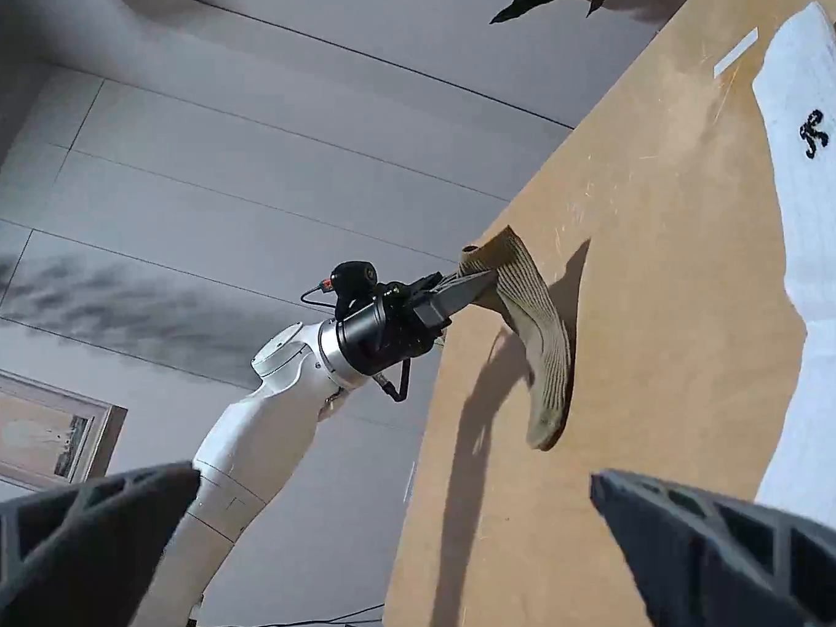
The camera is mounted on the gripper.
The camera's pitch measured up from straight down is 81°.
